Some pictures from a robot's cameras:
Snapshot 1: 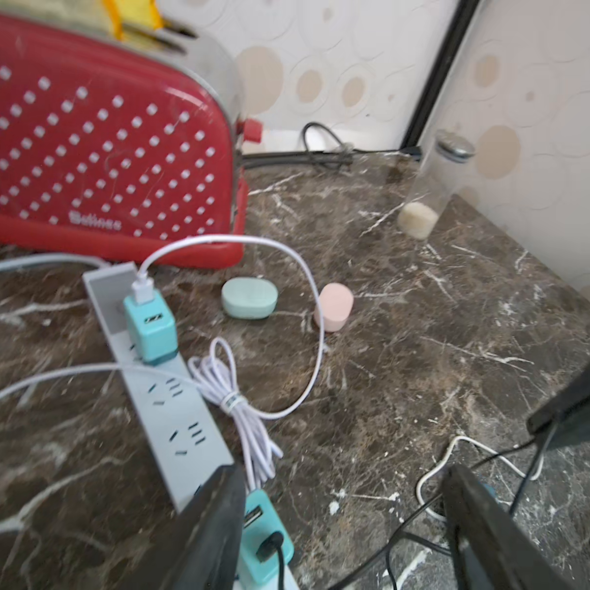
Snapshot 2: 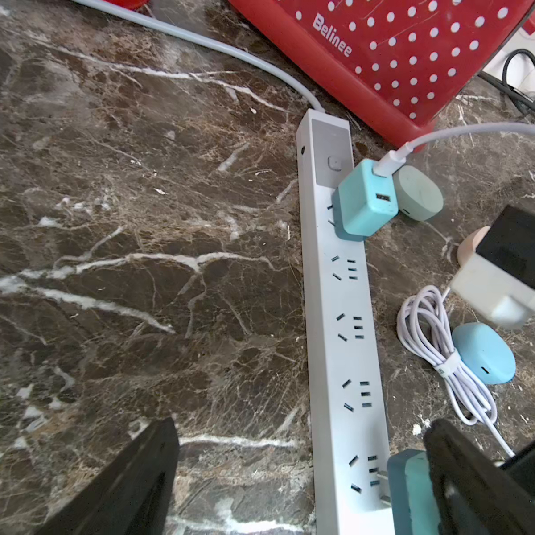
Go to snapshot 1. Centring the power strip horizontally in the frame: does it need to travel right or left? Right.
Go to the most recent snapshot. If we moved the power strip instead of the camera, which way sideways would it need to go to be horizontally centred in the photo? Left.
